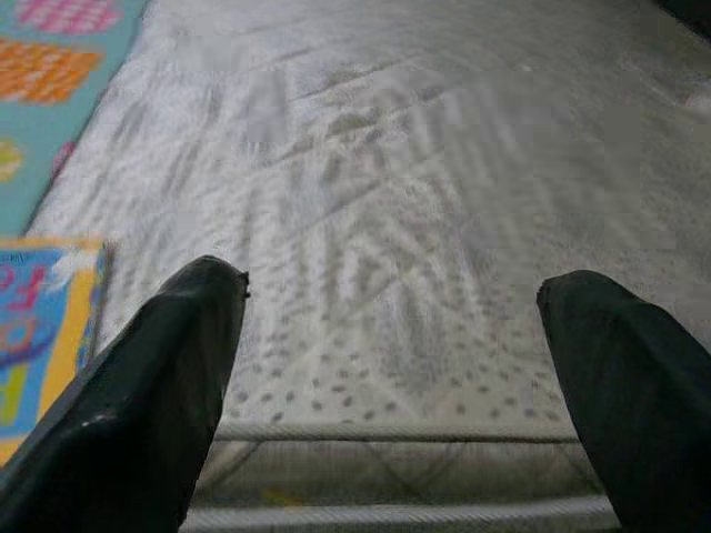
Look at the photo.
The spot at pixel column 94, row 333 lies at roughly 13 in from the camera.
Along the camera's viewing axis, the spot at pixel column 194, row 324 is 3 in out.
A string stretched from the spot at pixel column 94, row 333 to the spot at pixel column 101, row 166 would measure 8 in.
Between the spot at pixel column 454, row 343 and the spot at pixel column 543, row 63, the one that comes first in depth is the spot at pixel column 454, row 343.
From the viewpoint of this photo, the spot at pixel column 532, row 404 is 14 in away.
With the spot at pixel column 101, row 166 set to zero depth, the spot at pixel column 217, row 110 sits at 4 in.
